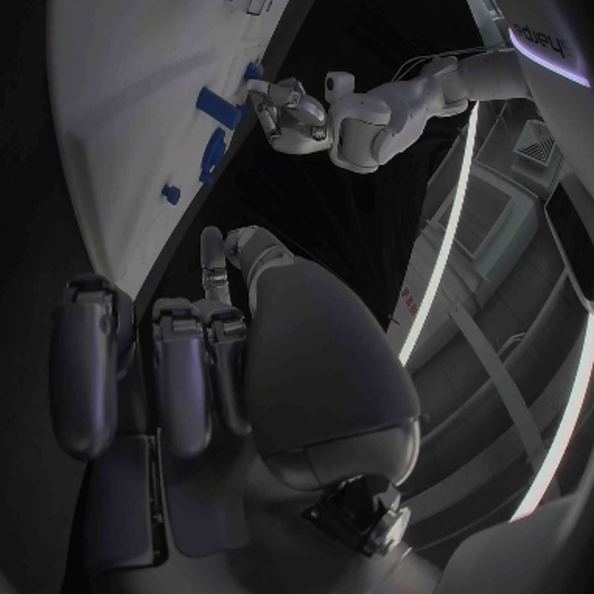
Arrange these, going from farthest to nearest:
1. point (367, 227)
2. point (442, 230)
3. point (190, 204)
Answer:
point (442, 230)
point (367, 227)
point (190, 204)

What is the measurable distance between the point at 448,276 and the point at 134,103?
2512 millimetres

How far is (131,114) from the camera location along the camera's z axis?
6.0 centimetres

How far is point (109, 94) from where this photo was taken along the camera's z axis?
4.8 cm

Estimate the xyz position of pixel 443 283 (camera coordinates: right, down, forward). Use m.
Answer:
(1.552, -0.085, 1.944)

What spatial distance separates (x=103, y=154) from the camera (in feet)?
0.178

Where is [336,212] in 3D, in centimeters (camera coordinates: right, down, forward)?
(17.8, -29.2, 88.4)

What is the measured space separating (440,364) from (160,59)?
2.819 meters

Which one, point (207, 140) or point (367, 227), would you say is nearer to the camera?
point (207, 140)

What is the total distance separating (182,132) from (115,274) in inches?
4.13

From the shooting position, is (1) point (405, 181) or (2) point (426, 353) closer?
(1) point (405, 181)

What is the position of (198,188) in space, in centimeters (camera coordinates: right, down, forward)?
(-17.1, -15.3, 32.2)

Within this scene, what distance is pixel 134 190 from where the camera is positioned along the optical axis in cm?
9.7

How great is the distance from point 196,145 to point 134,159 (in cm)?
14.9

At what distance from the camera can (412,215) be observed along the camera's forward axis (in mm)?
1066

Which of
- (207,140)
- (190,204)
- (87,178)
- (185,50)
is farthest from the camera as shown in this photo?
(190,204)

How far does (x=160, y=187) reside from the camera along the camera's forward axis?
0.143 metres

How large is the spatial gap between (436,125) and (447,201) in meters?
1.250

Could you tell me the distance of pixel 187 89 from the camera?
98mm

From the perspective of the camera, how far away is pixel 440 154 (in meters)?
1.088

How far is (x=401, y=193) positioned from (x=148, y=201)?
3.762 feet

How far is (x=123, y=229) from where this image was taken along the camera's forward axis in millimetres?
102

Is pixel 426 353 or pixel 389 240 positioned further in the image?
pixel 426 353
